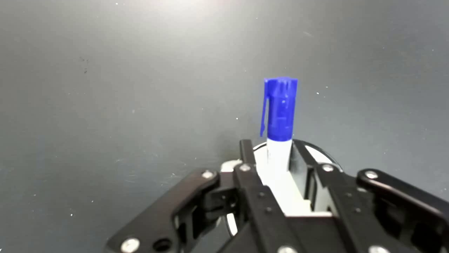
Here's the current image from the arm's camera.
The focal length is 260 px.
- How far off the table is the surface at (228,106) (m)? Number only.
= 0.000
